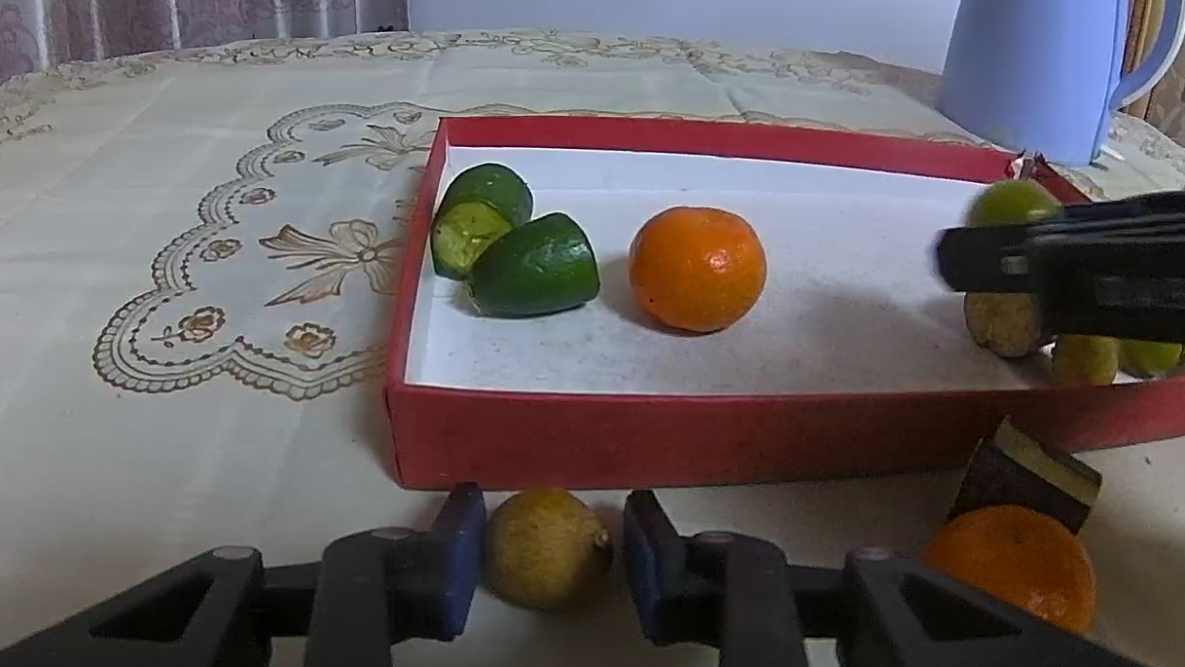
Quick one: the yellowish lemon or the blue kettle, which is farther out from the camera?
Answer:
The blue kettle.
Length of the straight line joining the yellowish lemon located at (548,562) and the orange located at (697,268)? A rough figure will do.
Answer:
Approximately 5 inches.
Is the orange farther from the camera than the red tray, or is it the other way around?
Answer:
My answer is the orange.
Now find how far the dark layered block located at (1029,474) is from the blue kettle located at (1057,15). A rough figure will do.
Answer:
About 18 inches apart.
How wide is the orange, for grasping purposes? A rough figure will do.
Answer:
Approximately 2 inches.
